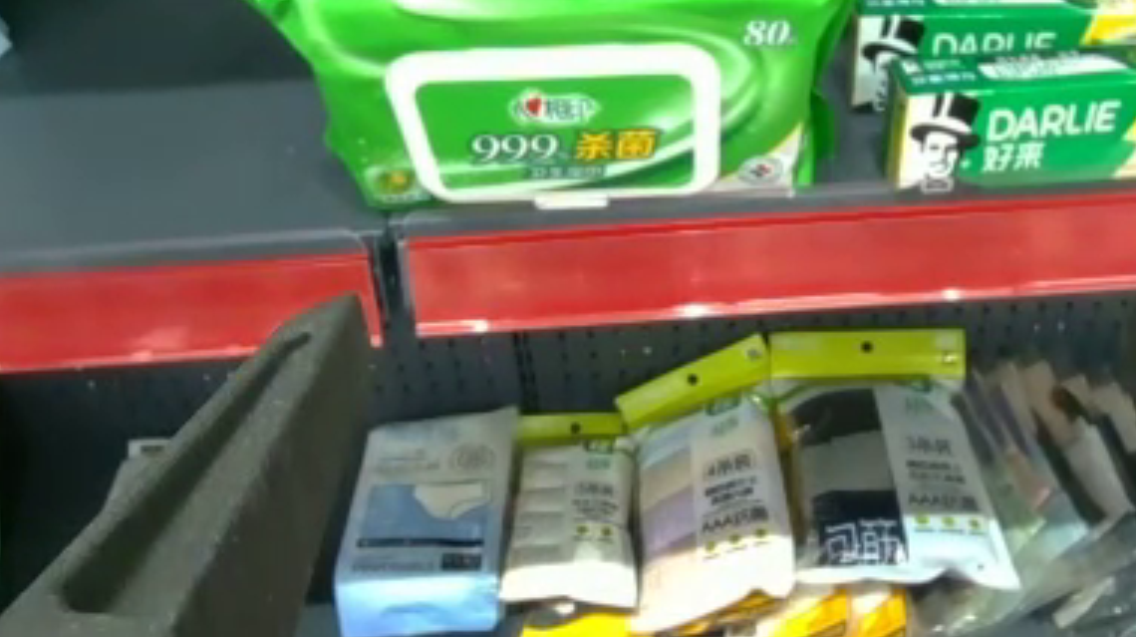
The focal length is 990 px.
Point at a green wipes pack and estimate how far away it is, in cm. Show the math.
Position in the image: (569, 58)
Edge pixels: (314, 71), (836, 40)
Span in the image = √((836 − 314)² + (71 − 40)²) = 523 px
True span ≈ 17.8 cm
Distance = focal length × true span / span in the image = 990 × 17.8 / 523 = 33.7 cm
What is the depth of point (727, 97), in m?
0.347
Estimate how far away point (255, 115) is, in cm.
47.5
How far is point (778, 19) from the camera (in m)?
0.326
